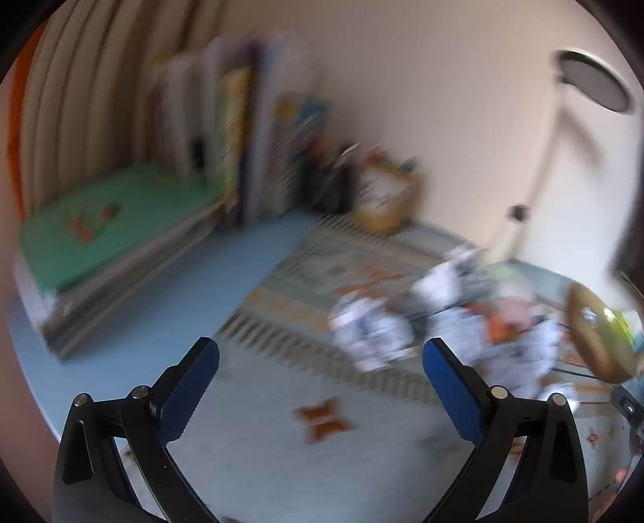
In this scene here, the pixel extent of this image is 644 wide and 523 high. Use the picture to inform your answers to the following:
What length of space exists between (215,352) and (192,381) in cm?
2.2

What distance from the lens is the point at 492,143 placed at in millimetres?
333

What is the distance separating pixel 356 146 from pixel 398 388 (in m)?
0.417

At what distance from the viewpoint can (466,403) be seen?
6.2 centimetres

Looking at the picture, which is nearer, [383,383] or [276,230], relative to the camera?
[383,383]

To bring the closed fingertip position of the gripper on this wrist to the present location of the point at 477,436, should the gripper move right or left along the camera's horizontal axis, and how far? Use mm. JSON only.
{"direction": "right", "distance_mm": 49}

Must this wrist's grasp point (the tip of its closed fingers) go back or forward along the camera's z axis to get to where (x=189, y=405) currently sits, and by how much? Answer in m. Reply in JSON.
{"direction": "back", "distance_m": 0.060}

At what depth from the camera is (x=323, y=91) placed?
0.388m

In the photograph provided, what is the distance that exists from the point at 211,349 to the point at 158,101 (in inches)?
16.42

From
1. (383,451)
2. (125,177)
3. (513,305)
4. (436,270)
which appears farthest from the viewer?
(125,177)

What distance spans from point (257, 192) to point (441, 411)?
352 millimetres

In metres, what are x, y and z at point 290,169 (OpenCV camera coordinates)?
(-0.047, -0.158, 0.371)

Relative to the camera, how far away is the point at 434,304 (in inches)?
9.33

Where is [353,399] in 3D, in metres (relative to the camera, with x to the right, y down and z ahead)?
(0.028, 0.106, 0.179)

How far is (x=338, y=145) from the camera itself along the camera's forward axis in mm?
440

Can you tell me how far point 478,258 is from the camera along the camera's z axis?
40.4 centimetres

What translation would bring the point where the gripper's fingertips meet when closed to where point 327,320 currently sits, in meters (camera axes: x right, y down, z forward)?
(0.008, 0.018, 0.115)

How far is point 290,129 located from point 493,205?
40.4 cm

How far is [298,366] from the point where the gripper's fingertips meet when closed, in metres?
0.083

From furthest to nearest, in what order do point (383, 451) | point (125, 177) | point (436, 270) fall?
point (125, 177)
point (436, 270)
point (383, 451)

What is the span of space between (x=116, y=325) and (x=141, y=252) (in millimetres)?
85

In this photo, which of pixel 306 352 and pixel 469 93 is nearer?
pixel 306 352

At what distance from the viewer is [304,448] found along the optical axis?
0.459ft

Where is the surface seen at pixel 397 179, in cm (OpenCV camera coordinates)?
(12.3, -14.2, 36.3)

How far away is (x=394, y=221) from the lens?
409mm

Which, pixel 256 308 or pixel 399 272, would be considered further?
pixel 399 272

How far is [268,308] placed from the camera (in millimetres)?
244
